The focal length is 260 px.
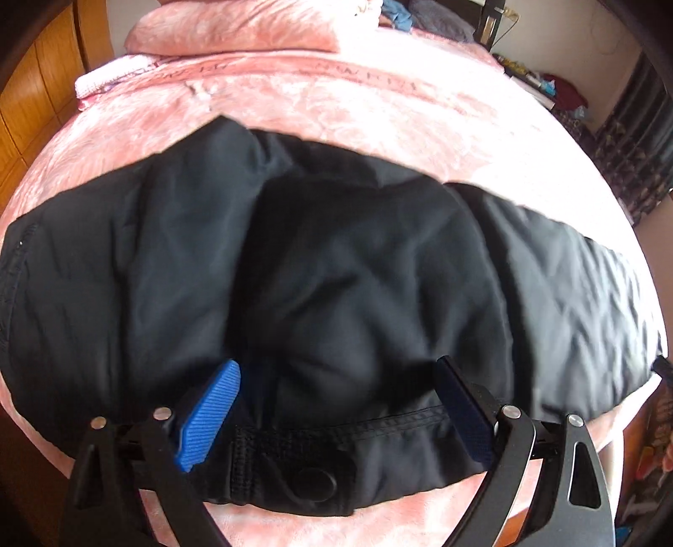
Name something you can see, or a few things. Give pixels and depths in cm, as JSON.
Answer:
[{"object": "black pants", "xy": [336, 269], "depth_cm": 10.9}, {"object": "waistband", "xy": [377, 424], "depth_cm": 9.3}, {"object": "pink bedspread", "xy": [336, 109], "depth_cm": 25.4}]

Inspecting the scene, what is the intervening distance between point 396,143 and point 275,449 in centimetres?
27.7

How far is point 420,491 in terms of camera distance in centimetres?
9.2

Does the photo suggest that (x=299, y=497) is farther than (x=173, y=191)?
No

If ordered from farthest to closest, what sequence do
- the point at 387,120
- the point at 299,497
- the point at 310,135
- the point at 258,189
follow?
the point at 387,120
the point at 310,135
the point at 258,189
the point at 299,497

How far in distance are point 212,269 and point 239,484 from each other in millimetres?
95

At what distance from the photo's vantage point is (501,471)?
0.041 metres

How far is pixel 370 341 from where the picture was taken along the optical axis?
0.103 metres

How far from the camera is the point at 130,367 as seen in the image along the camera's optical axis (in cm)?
8.3

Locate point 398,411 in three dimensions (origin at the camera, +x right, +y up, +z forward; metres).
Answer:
(0.026, -0.052, 0.097)

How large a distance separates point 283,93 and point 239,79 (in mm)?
114

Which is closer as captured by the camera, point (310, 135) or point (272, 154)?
point (272, 154)

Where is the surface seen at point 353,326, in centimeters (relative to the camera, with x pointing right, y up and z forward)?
(0.7, -1.6, 10.2)

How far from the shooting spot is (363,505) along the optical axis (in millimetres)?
86

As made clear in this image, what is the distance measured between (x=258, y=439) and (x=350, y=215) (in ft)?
0.347

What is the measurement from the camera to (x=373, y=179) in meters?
0.136

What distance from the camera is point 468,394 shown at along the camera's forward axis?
2.99 inches

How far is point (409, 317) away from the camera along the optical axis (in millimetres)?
109
